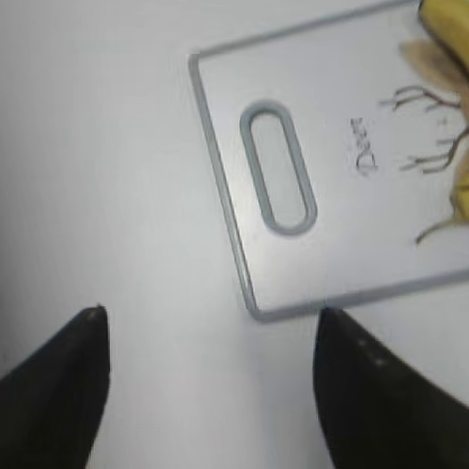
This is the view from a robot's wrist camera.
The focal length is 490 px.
### Please report the distance between the lens and the banana at (x=457, y=22).
327 millimetres.

### Move the jaws to point at the grey slot handle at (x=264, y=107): how far each way?
Right by 43 millimetres / up by 18 millimetres.

### What is the depth gap between the gripper fingertips and the grey slot handle, along the approach direction only?
276 millimetres.

